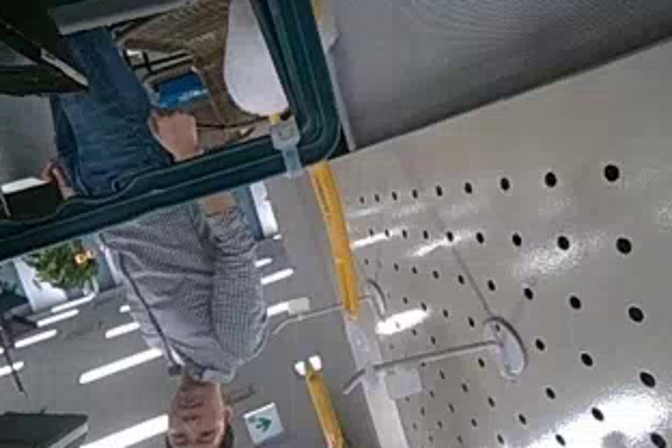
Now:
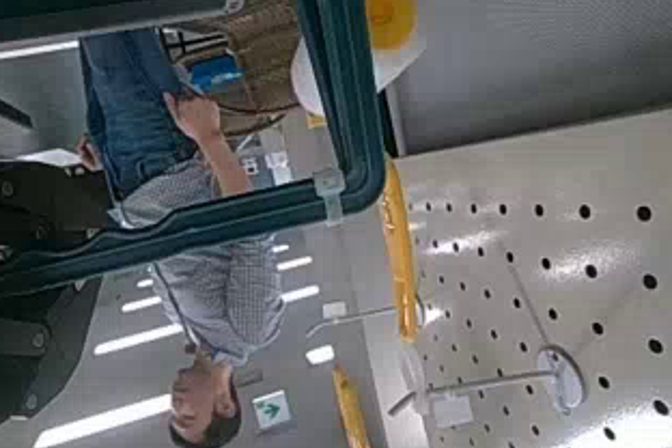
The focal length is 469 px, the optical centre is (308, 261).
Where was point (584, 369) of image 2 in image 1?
[523, 335]
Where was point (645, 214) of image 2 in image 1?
[551, 179]
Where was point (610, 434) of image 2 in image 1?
[551, 393]
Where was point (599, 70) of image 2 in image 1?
[508, 53]
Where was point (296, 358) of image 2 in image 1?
[285, 371]
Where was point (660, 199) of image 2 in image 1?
[561, 164]
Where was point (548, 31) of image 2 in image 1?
[462, 21]
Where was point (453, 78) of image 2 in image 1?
[389, 74]
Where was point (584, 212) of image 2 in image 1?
[504, 184]
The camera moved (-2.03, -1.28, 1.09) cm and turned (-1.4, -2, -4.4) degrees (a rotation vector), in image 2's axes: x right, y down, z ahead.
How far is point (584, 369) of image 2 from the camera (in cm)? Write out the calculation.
Match in image 1: (523, 335)
Lens distortion: small
Corrected for the turn = (523, 335) rotated by (1.4, 2, 4.4) degrees = (536, 342)
Disparity in x = 536 − 584 = -48 px
Pixels from centre = 536 − 308 = 228 px
Depth = (focal length × move right − pixels from centre × move ahead) ÷ disparity = (469 × (-2.03) − 228 × 1.09) ÷ (-48) = (-952.07 − 248.52) ÷ (-48) = -1200.59 ÷ (-48) = 25.0 cm
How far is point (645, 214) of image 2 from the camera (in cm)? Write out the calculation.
Match in image 1: (551, 179)
Lens distortion: small
Corrected for the turn = (551, 179) rotated by (1.4, 2, 4.4) degrees = (579, 185)
Disparity in x = 579 − 645 = -66 px
Pixels from centre = 579 − 308 = 271 px
Depth = (focal length × move right − pixels from centre × move ahead) ÷ disparity = (469 × (-2.03) − 271 × 1.09) ÷ (-66) = (-952.07 − 295.39) ÷ (-66) = -1247.46 ÷ (-66) = 18.9 cm
